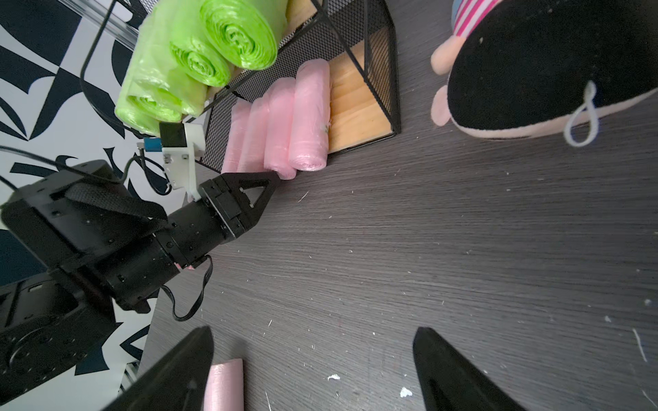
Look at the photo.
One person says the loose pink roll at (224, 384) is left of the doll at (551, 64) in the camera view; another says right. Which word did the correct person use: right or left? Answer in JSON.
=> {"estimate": "left"}
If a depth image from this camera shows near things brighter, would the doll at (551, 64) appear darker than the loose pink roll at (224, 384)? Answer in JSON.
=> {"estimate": "no"}
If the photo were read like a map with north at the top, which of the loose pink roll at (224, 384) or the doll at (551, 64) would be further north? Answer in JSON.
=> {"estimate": "the doll"}
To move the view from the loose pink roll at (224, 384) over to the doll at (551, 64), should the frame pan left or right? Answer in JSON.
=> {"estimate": "right"}
